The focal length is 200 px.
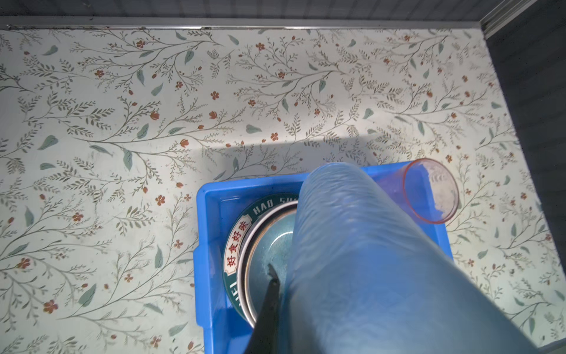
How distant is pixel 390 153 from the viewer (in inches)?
17.08

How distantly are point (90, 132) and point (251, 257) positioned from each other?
0.37m

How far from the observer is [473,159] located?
46.0cm

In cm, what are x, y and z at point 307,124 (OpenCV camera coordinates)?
(5.0, -10.4, 41.8)

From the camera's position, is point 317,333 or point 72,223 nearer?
point 317,333

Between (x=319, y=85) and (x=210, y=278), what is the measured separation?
1.308ft

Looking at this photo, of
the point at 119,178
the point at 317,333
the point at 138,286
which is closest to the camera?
the point at 317,333

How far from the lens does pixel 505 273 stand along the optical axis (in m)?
0.42

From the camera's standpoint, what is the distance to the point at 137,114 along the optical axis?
0.37 meters

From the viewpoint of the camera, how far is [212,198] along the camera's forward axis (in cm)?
30.3

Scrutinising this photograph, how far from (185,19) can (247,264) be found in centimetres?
49.3

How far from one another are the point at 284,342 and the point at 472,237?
54.5 centimetres

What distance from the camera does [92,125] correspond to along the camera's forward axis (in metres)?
0.36

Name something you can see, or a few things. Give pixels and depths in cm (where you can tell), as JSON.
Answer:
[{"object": "lettered-rim plate", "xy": [242, 226], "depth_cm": 32.1}, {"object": "translucent blue tumbler", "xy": [367, 245]}, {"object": "plastic bin", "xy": [203, 245], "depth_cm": 26.1}, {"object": "pink tumbler", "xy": [429, 189], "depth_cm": 30.7}]

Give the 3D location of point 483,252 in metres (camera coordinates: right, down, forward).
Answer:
(0.425, 0.149, 0.422)

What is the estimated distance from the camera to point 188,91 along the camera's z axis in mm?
394

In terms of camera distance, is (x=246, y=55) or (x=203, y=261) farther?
(x=246, y=55)

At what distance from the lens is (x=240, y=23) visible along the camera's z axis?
444 mm
